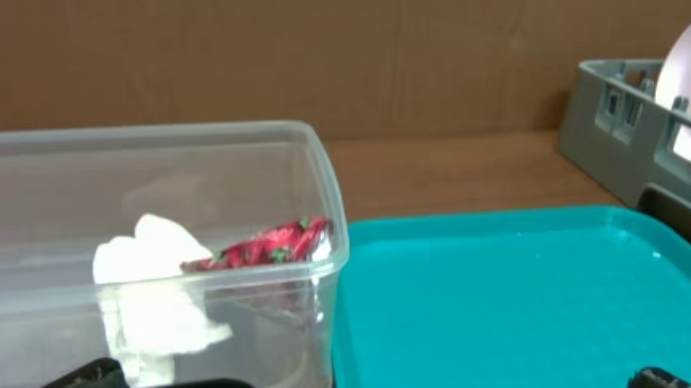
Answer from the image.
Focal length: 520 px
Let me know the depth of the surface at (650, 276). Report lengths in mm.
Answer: 391
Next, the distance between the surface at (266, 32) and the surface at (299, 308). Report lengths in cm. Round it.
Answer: 39
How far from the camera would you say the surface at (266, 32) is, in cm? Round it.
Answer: 56
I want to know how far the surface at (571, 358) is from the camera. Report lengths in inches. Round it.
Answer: 13
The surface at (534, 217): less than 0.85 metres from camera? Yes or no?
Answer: yes
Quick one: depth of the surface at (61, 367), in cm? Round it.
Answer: 24
